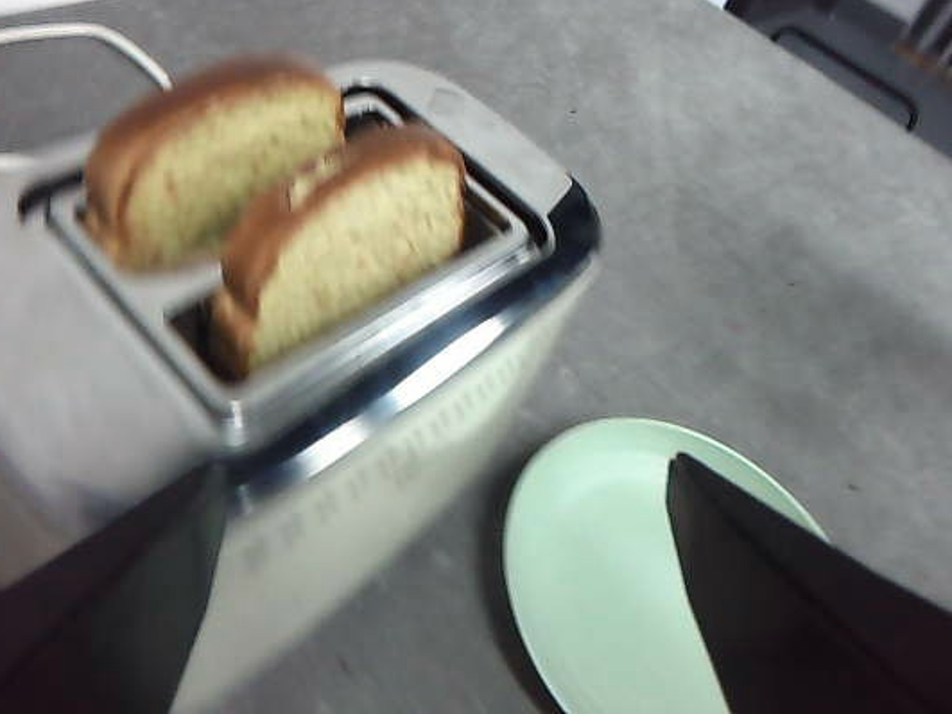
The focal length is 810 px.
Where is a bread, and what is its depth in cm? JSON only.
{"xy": [174, 171], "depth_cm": 27.5}
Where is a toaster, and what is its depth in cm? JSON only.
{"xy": [74, 386], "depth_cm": 23.5}
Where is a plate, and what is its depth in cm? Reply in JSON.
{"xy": [601, 607], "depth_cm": 42.8}
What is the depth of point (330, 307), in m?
0.286
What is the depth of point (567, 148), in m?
0.727
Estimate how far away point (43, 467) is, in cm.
21.9
